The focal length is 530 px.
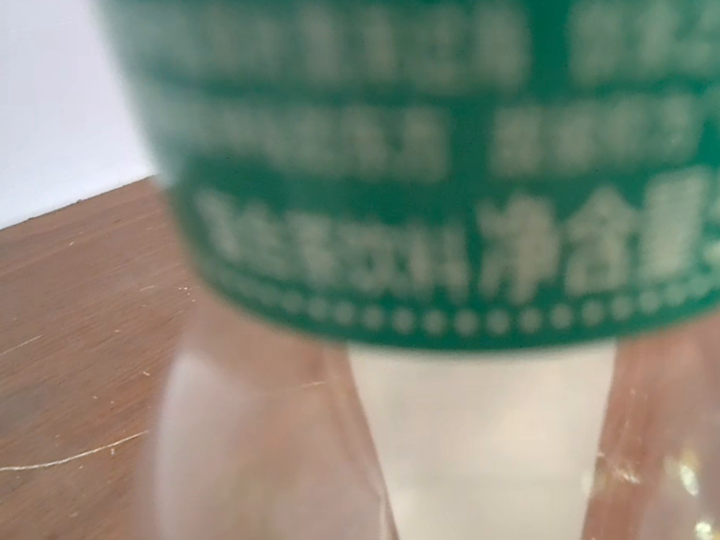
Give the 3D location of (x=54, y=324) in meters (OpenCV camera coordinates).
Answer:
(-0.158, 0.029, 0.339)

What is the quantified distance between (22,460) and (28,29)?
0.338 meters

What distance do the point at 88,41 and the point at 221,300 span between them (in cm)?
29.8

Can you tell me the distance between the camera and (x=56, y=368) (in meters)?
0.302

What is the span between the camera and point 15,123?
0.483m

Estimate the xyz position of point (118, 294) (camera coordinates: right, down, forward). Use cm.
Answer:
(-13.4, 1.6, 36.0)

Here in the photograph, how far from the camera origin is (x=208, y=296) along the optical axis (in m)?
0.311

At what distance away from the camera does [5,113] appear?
0.478 metres

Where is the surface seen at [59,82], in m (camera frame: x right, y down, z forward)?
(-0.218, -0.131, 0.493)

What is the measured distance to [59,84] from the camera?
1.619ft

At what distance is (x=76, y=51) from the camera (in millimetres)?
495

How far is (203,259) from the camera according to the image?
0.289m

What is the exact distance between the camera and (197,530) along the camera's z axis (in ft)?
0.657

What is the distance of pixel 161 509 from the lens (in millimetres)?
211
